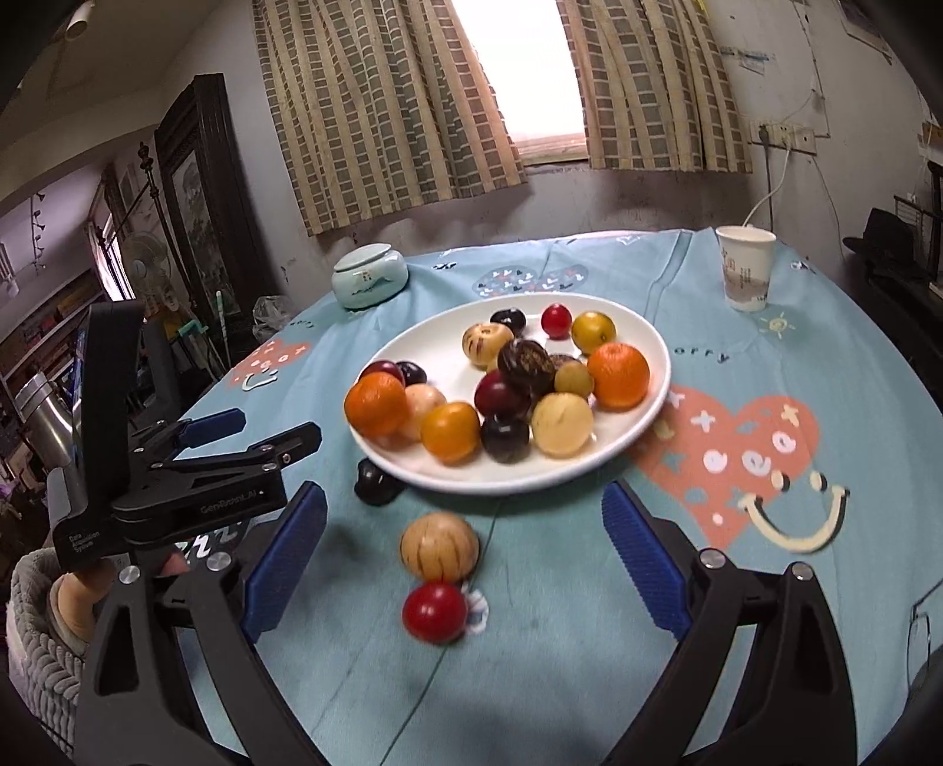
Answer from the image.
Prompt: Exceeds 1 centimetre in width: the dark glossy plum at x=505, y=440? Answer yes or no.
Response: yes

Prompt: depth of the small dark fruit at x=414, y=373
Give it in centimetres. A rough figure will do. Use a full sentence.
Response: The depth of the small dark fruit at x=414, y=373 is 31 centimetres.

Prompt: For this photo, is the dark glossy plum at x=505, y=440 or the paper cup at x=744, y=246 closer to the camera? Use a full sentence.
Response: Comparing the dark glossy plum at x=505, y=440 with the paper cup at x=744, y=246, the nearer to the camera is the dark glossy plum.

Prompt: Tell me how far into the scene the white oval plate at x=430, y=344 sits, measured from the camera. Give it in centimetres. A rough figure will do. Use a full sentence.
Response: The white oval plate at x=430, y=344 is at a depth of 37 centimetres.

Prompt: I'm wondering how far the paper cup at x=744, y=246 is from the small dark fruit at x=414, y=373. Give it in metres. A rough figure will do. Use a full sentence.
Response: The small dark fruit at x=414, y=373 and the paper cup at x=744, y=246 are 0.35 metres apart.

